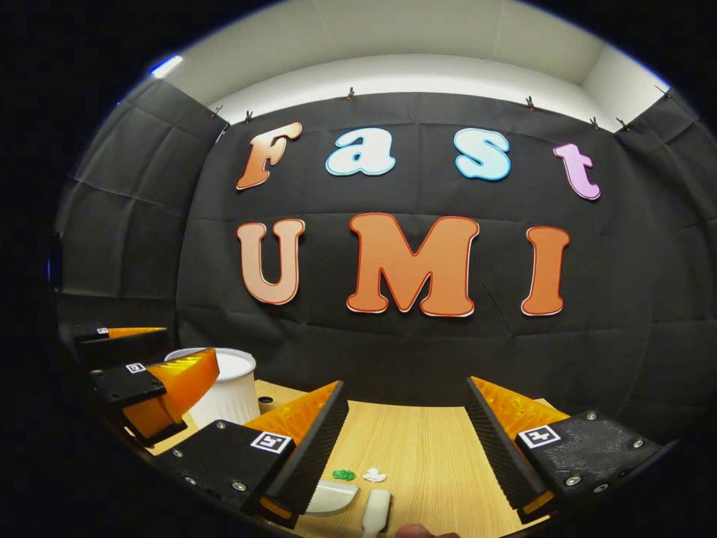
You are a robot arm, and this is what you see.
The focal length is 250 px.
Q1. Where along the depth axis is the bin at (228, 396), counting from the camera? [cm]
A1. Approximately 37.9cm.

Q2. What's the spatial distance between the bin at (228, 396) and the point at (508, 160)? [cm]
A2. About 110.5cm, straight-line.

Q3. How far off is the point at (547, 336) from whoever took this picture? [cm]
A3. It's 54.1cm away.

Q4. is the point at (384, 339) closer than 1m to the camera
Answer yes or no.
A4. Yes

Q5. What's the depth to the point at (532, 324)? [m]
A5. That's 0.561m.

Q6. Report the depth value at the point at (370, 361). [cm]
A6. Depth: 68.8cm.

